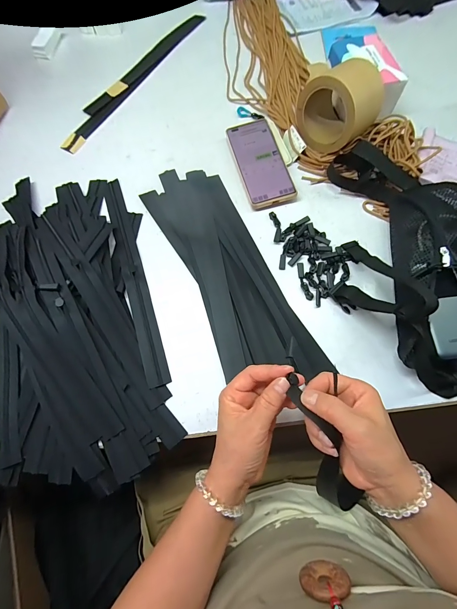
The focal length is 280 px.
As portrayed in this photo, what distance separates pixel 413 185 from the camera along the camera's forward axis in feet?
1.42

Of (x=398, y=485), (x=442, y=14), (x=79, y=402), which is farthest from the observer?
(x=442, y=14)

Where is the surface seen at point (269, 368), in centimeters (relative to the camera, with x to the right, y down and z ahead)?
(4.1, 6.5, 28.8)

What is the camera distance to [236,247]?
429mm

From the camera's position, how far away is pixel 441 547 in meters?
0.24

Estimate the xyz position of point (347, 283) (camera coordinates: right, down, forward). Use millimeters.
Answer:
(173, -30, 411)

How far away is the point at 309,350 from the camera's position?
38.5cm

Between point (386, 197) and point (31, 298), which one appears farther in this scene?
point (386, 197)

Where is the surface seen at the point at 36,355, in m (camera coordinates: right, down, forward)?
(-0.244, 0.065, 0.362)

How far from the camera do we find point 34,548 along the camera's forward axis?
2.070 ft

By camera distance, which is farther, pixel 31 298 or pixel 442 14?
pixel 442 14

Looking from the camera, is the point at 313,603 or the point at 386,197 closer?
the point at 313,603

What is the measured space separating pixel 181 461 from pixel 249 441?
0.26 metres

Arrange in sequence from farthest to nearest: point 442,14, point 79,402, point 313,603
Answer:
point 442,14 → point 79,402 → point 313,603

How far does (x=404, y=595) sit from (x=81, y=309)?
1.342ft

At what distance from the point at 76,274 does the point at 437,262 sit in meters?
0.46

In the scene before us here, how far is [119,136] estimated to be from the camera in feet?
1.72

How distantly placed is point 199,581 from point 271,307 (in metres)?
0.30

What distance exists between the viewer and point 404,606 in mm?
191

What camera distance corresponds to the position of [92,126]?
0.53m

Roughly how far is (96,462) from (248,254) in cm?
34.2

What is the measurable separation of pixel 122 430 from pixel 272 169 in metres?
0.44

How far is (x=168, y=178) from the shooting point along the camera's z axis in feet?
1.60
